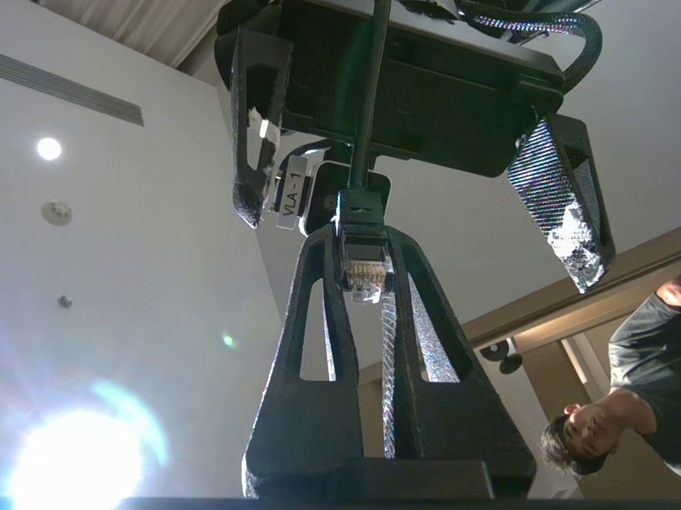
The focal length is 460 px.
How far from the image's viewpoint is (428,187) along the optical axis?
1.77 metres

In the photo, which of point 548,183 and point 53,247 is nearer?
point 548,183

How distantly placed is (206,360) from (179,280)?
35.8 centimetres

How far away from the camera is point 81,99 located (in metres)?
1.99

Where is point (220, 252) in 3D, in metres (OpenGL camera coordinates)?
(-0.569, 0.011, -2.171)

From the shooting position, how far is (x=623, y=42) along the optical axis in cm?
137.6

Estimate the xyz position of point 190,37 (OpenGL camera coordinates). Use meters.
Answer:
(-0.812, 1.178, -2.451)

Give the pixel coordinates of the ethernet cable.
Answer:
[369,86]

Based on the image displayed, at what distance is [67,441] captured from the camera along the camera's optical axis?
1338 millimetres

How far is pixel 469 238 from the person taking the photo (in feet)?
5.39

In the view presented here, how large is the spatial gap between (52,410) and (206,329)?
657mm

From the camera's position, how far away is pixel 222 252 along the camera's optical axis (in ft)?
7.15

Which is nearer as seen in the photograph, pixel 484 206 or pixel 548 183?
pixel 548 183

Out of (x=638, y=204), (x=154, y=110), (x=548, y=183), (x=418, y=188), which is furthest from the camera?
(x=154, y=110)

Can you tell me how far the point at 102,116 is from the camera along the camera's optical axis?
6.688 ft

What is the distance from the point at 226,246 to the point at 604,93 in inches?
64.55

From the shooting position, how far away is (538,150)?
6.78 inches

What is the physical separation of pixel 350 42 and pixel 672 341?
148.6 cm
